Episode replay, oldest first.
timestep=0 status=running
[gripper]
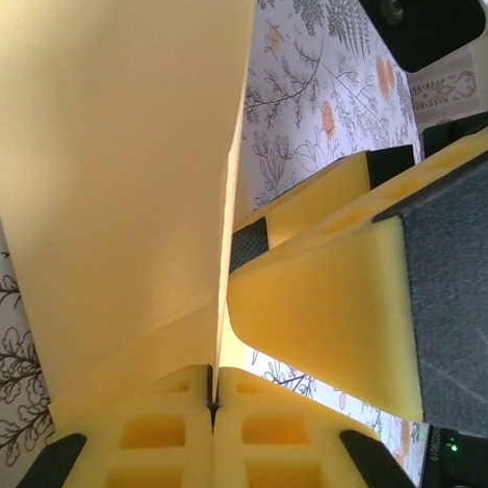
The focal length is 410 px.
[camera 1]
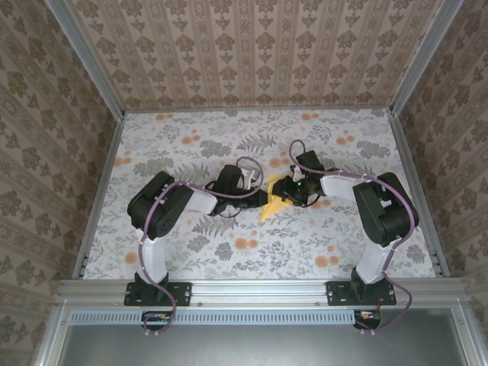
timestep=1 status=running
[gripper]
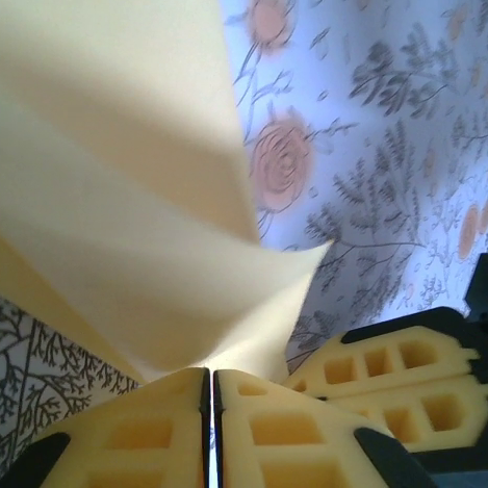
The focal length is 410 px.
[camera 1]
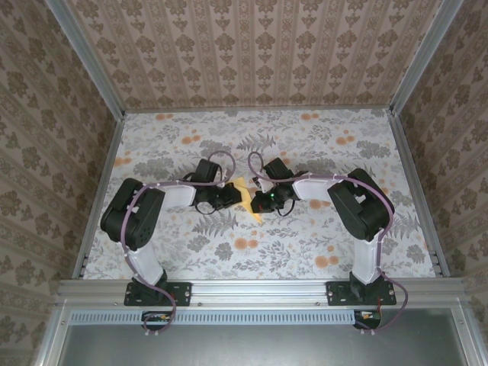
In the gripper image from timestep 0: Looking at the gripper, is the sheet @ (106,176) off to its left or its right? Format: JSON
{"estimate": "left"}
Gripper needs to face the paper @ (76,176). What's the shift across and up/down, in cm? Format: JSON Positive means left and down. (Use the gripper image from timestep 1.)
{"left_cm": 2.5, "down_cm": -5.0}
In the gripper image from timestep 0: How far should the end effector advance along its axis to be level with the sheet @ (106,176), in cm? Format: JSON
{"estimate_cm": 3.0}
